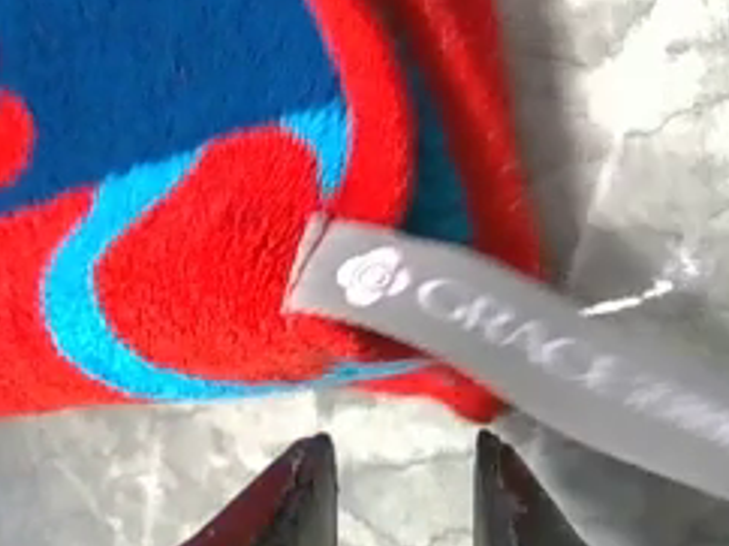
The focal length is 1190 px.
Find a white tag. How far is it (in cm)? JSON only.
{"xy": [631, 393], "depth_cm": 12.9}
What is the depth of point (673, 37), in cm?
12.5
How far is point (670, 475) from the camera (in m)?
0.13
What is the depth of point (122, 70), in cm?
17.3
